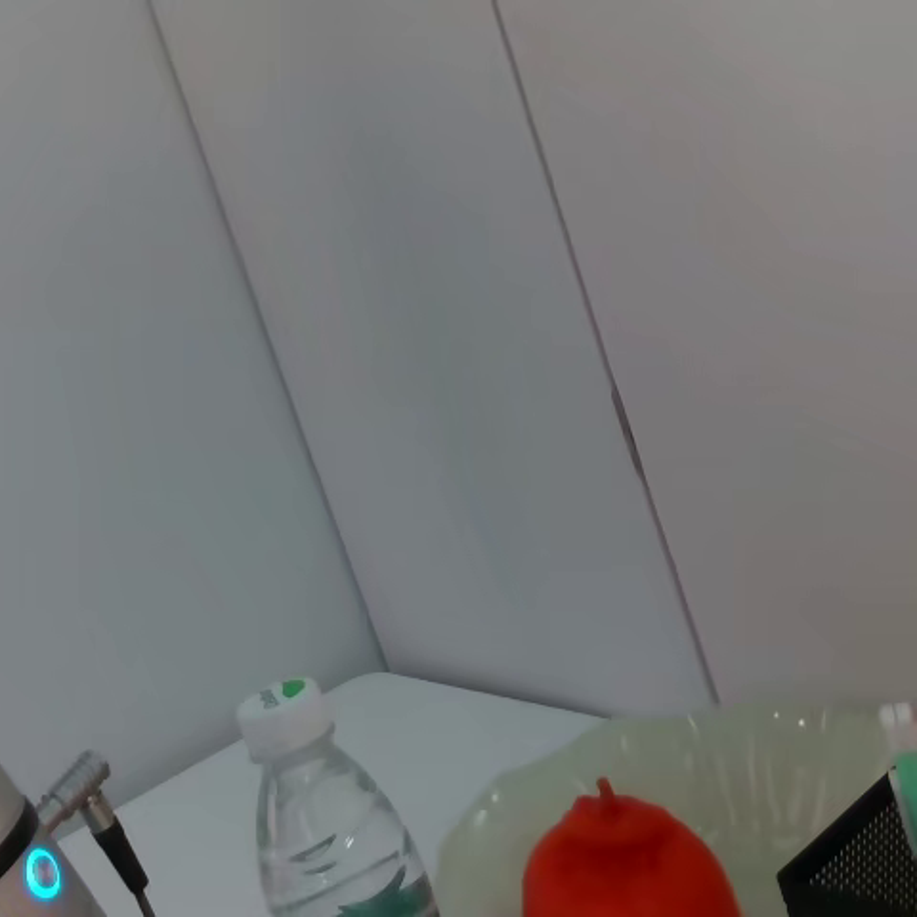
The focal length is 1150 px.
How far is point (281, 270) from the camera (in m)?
0.906
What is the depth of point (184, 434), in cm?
93.8
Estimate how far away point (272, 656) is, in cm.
96.9
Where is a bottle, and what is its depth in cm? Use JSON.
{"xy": [316, 824], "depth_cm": 41.2}
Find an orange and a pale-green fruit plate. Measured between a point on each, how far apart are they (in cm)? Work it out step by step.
Orange: at (631, 866), depth ~ 46.5 cm
Pale-green fruit plate: at (784, 751), depth ~ 55.3 cm
Gap across the image ~ 9.9 cm
Depth gap = 55.3 - 46.5 = 8.8 cm
Distance = sqrt(gap across the image**2 + depth gap**2) = sqrt(9.9**2 + 8.8**2) = 13.2 cm
